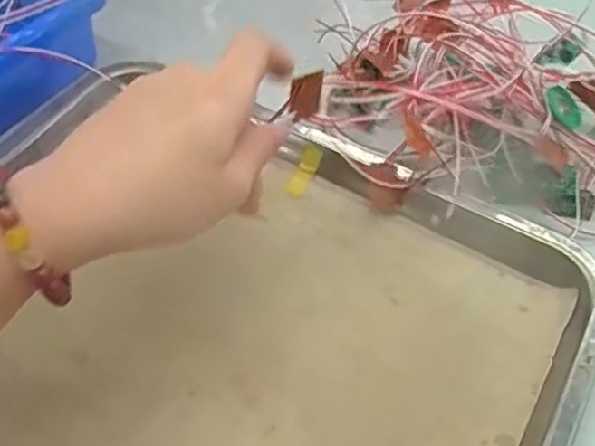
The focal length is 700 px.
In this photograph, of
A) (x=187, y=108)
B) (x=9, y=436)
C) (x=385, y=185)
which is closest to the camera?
(x=187, y=108)

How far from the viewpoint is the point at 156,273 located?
1.269ft

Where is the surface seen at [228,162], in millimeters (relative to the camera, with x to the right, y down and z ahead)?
(-28, -25, 291)

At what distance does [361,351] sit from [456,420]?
0.06 m

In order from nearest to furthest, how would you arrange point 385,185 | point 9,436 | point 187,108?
point 187,108 < point 9,436 < point 385,185

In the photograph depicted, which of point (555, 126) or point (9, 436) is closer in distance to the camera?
point (9, 436)

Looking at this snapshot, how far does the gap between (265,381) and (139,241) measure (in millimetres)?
116

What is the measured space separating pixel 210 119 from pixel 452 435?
7.49 inches

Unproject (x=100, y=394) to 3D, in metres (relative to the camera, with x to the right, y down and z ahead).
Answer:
(-0.097, 0.084, 0.349)

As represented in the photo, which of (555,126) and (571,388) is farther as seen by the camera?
(555,126)

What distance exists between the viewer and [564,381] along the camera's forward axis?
342 mm

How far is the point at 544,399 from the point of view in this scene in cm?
34.1

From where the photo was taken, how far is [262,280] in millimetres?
385

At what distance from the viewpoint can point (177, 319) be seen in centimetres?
37.3

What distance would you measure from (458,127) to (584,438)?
18.5 centimetres

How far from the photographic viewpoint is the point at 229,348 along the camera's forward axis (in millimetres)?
363

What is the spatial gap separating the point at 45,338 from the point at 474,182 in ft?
0.83

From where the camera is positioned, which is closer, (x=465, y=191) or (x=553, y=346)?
(x=553, y=346)

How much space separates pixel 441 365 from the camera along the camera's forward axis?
35.9 cm

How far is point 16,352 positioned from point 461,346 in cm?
22.8

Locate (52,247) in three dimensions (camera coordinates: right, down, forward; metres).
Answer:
(-0.086, 0.009, 0.250)

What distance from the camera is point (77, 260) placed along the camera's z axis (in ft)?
0.85

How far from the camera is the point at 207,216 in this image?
0.29 m
